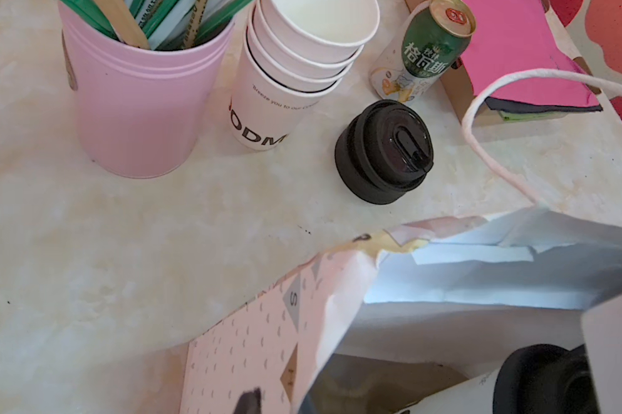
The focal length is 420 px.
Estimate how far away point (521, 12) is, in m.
0.59
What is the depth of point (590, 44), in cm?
75.0
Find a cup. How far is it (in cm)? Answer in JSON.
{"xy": [318, 0], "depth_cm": 33.0}
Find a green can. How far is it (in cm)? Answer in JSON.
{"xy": [427, 47], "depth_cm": 42.4}
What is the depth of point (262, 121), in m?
0.37
